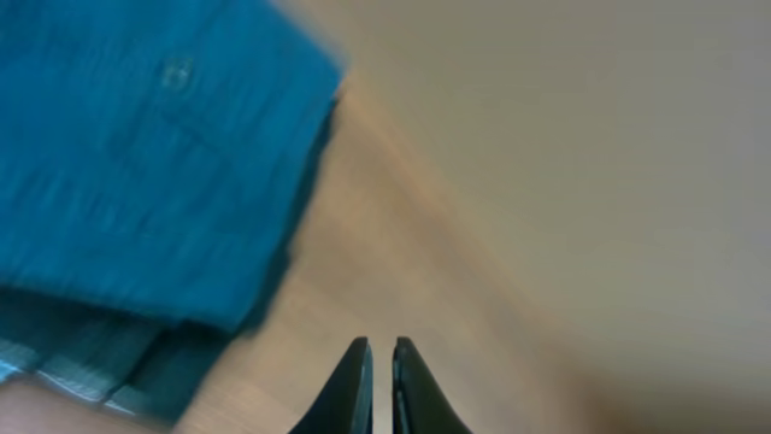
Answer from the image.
how far ahead along the gripper direction is the blue garment at pixel column 166, row 92
The blue garment at pixel column 166, row 92 is 14 centimetres ahead.

Horizontal alignment with the blue garment at pixel column 166, row 92 requires moving which way, left or right?
Left!

